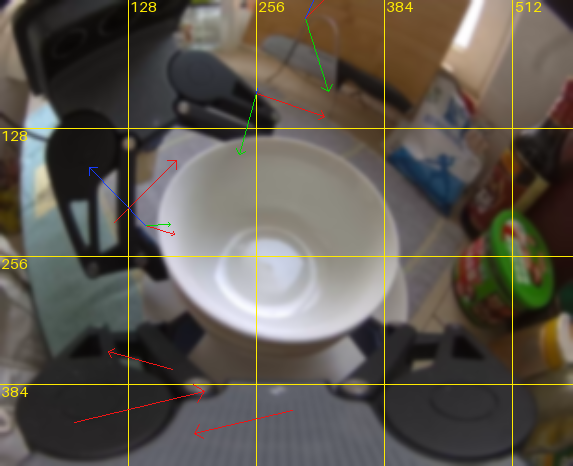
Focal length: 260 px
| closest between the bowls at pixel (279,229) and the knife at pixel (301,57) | The bowls. |
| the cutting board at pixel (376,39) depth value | 276 mm. |
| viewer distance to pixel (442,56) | 232 mm. |
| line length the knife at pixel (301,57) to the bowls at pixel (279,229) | 364 mm. |
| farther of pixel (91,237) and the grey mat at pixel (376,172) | The grey mat at pixel (376,172). |
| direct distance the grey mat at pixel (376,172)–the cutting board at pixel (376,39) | 205 mm. |
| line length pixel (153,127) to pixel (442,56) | 355 mm. |
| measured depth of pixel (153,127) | 127 mm. |
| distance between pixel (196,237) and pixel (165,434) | 90 mm. |
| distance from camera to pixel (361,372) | 62 mm. |
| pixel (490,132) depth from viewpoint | 235 mm. |
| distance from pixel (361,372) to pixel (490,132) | 351 mm. |
